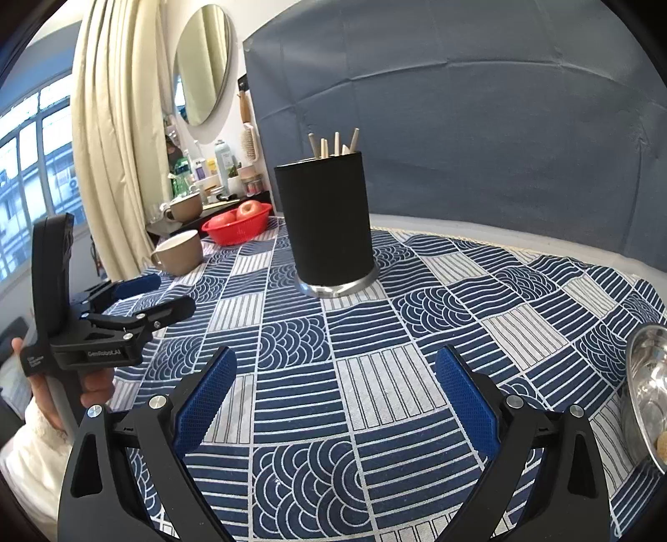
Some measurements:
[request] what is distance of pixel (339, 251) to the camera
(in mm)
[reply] 294
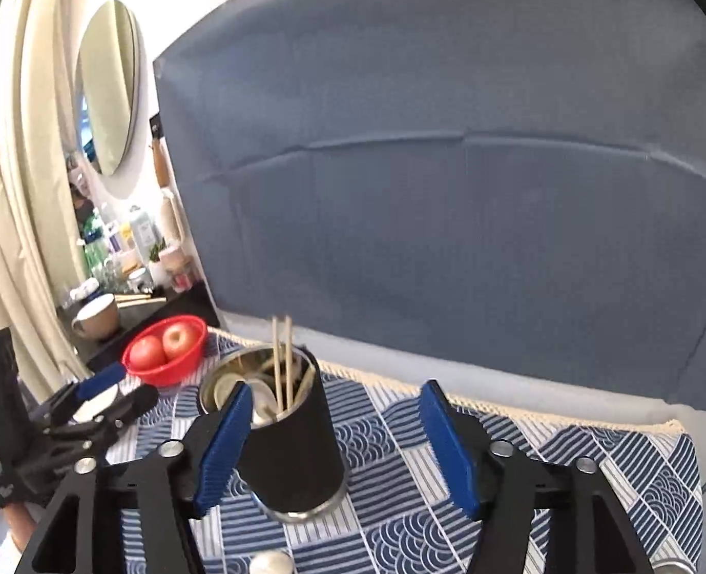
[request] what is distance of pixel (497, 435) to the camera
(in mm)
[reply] 322
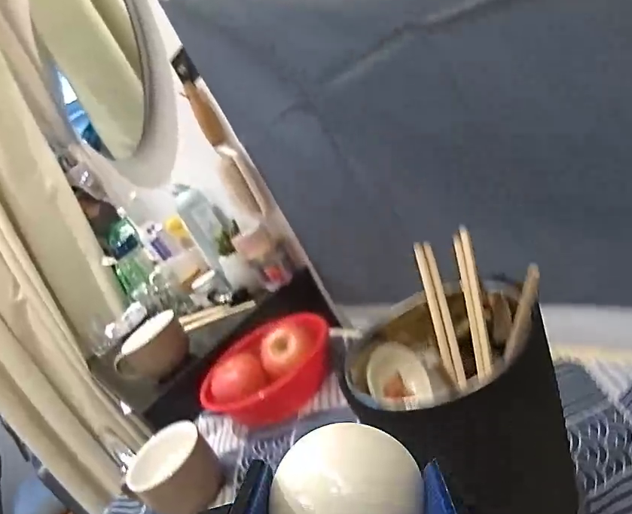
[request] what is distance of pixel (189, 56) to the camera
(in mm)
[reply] 663
